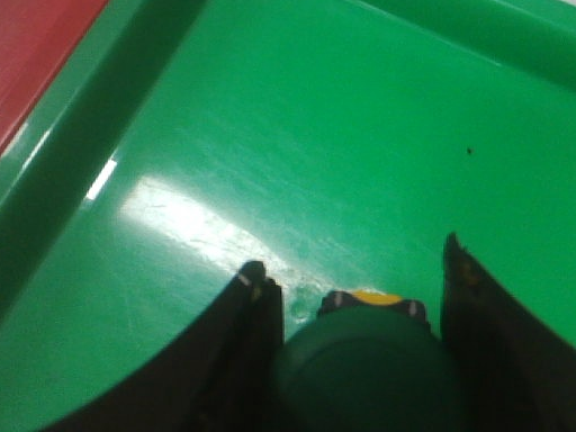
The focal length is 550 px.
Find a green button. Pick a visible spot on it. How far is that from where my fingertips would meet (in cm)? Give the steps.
Where the fingertips would meet: pixel (362, 300), depth ≈ 11.7 cm
Green button: pixel (363, 370), depth ≈ 9.5 cm
Ahead = object depth - fingertip depth = 9.5 - 11.7 = -2.2 cm
Right of the fingertips ≈ 0.0 cm
Down from the fingertips ≈ 0.6 cm
Distance = √(ahead² + right² + down²) = √((-2.2)² + 0.0² + 0.6²) = 2.3 cm
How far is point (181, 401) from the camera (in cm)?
6.7
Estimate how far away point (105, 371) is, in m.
0.223
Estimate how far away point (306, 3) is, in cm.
27.4
